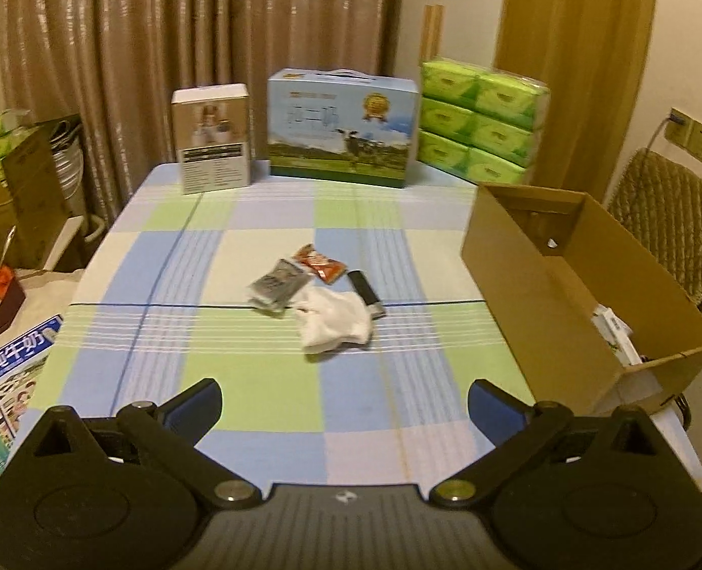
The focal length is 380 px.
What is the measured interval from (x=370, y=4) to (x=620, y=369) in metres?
1.575

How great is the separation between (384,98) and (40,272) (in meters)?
1.081

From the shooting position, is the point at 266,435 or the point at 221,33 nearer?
the point at 266,435

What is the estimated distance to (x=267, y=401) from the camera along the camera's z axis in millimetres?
366

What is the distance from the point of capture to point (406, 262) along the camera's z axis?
567 millimetres

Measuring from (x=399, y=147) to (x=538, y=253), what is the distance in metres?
0.411

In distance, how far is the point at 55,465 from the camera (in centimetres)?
5.2

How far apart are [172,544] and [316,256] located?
493 mm

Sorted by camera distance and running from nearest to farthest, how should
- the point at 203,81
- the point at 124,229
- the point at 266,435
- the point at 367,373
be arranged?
1. the point at 266,435
2. the point at 367,373
3. the point at 124,229
4. the point at 203,81

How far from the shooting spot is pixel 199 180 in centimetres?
66.2

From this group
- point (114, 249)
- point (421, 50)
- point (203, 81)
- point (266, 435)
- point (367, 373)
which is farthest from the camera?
point (203, 81)

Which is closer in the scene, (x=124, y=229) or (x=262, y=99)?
(x=124, y=229)

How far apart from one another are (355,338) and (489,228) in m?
0.234

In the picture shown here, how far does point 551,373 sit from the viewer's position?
1.163ft

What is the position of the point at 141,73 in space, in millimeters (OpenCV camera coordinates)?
(-895, -917, 1260)

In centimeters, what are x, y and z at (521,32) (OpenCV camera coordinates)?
(39.1, -58.0, 65.7)

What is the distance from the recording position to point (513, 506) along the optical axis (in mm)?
52

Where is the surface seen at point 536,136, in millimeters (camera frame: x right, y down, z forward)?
(391, -314, 683)

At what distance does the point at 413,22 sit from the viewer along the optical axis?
1.138 meters

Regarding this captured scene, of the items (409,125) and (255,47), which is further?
(255,47)

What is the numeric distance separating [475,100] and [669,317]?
56.0 cm

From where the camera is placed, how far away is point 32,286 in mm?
826

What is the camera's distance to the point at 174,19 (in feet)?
3.685
